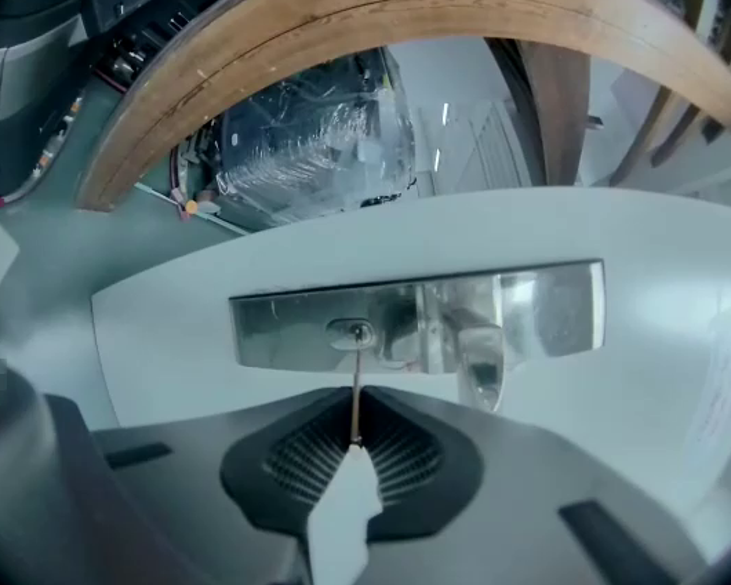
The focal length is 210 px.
- Work out how far the keyhole @ (352, 334) is from the camera's viewpoint.
- About 15.4 centimetres
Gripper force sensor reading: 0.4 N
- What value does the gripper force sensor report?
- The gripper force sensor reports 0.4 N.
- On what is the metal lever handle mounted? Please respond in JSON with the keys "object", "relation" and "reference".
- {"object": "metal lever handle", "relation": "on", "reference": "shiny metal plate"}
- Estimate how far the shiny metal lock plate @ (283, 318) lies from pixel (175, 173) in the physical scene.
- About 103.3 centimetres
- Which is closest to the camera between the shiny metal lock plate @ (283, 318) and pixel (311, 199)?
- The shiny metal lock plate @ (283, 318)
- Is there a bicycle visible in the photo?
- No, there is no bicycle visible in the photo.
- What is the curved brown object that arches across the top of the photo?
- It is a curved piece of wood.
- what is distance between pixel (311, 199) and the keyhole @ (352, 334)
- About 94.5 centimetres
